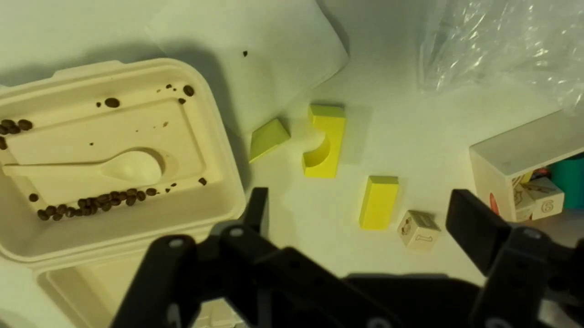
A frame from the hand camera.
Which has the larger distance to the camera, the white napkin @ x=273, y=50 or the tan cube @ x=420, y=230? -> The tan cube
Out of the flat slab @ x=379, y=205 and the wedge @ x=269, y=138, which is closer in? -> The wedge
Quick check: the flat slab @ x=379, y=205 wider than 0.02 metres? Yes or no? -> Yes
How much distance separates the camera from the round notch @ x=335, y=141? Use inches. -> 11.8 inches
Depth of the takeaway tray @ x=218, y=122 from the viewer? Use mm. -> 265 millimetres
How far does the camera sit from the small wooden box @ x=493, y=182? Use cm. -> 32.1 centimetres
